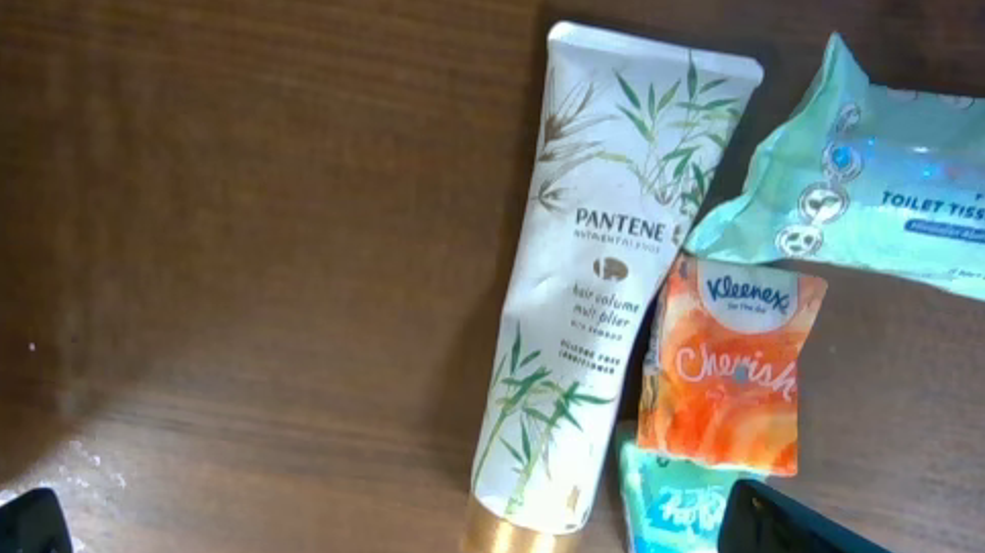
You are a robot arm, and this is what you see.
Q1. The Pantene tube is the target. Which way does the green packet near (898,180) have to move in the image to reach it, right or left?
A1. left

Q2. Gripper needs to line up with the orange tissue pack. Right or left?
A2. right

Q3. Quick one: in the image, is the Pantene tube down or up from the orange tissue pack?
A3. up

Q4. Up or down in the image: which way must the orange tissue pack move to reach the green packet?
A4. up

